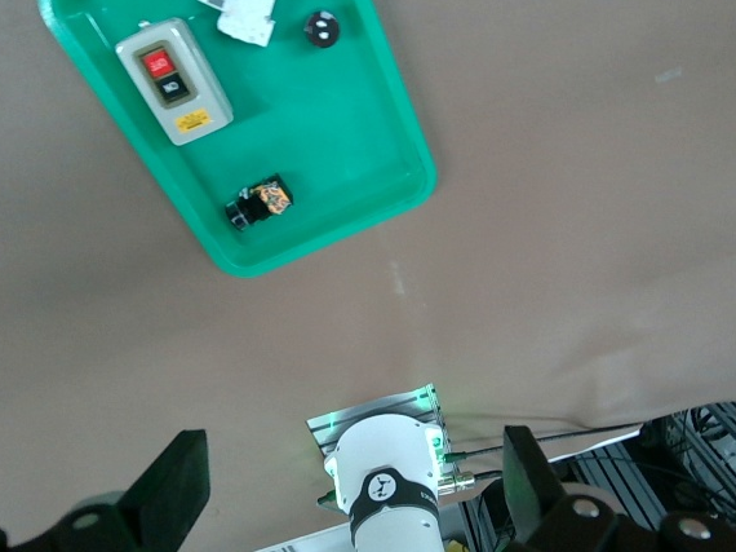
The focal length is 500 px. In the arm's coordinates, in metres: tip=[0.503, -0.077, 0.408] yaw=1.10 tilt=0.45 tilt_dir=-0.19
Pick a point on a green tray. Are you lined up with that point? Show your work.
Green tray: at (399, 190)
Going straight down, the gripper lands at: (324, 112)
Gap right in the image ≈ 0.076 m
Gap up in the image ≈ -0.087 m
Image right, in the arm's axes = (cos(yaw), sin(yaw)) = (cos(1.10), sin(1.10)) = (0.454, 0.891)
Image up, in the arm's axes = (-sin(yaw), cos(yaw)) = (-0.891, 0.454)
Move = gap right × image right + gap up × image up = 0.076 × (0.454, 0.891) + (-0.087) × (-0.891, 0.454) = (0.112, 0.028) m
Target = tip + move = (0.503, -0.077) + (0.112, 0.028) = (0.615, -0.049) m
Length of the move = √(0.112² + 0.028²) = 0.115 m
Lined up (within 0.02 m)? 0.115 ≥ 0.02, so no
